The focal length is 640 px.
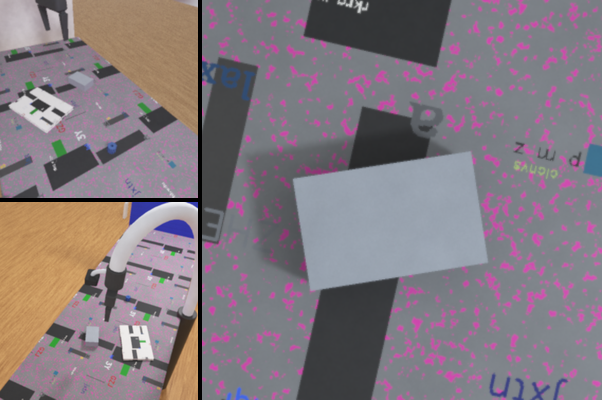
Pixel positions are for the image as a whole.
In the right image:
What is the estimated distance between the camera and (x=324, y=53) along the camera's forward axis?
1.066ft

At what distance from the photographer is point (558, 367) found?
1.090 feet

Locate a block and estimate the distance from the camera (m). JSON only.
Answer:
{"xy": [391, 220], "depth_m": 0.297}

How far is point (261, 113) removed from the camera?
321 mm

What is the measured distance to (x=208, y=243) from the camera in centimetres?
31.7

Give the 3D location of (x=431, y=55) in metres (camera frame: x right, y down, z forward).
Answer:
(0.015, -0.074, 0.330)

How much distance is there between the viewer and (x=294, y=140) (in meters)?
0.322

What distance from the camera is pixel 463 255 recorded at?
30.0 cm

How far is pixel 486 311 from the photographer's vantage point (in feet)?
1.081

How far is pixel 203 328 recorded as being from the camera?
1.035 ft
